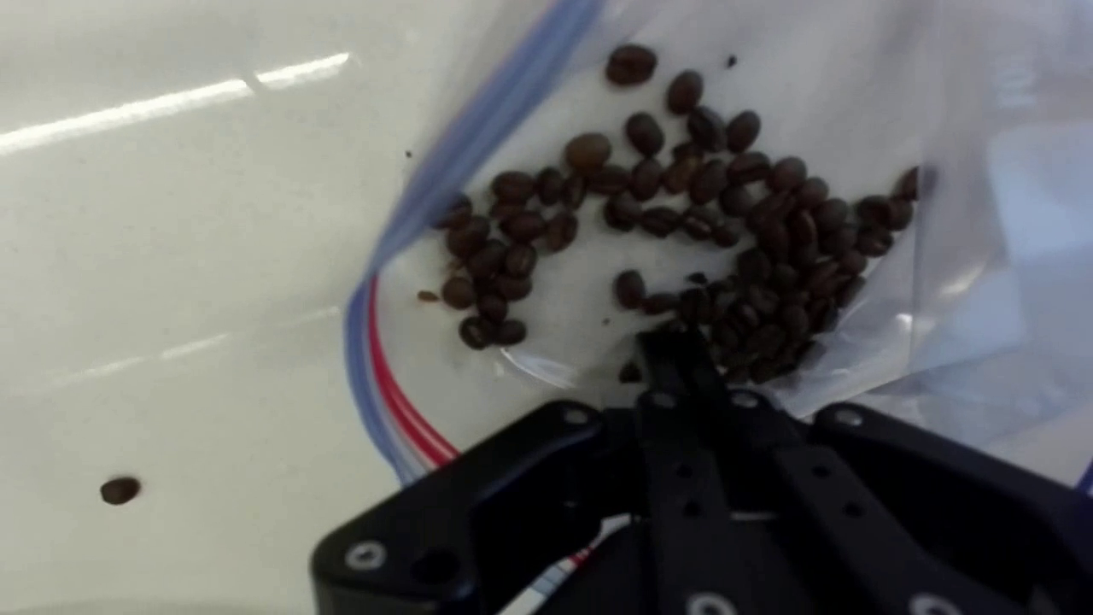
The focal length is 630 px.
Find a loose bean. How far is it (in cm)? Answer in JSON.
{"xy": [121, 489], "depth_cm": 16.6}
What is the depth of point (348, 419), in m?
0.170
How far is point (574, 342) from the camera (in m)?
0.172
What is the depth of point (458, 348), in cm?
16.6
